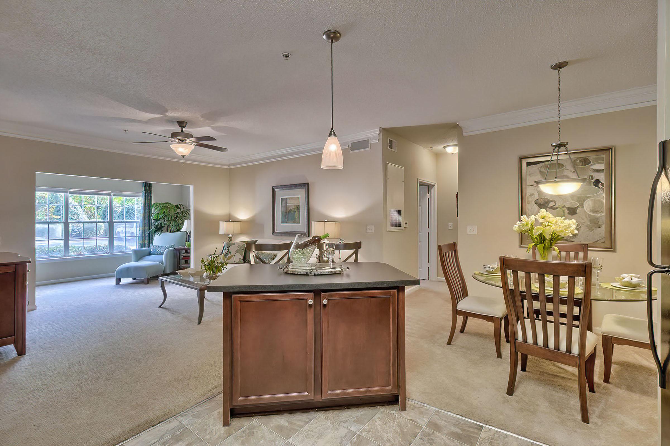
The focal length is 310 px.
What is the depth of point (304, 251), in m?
2.258
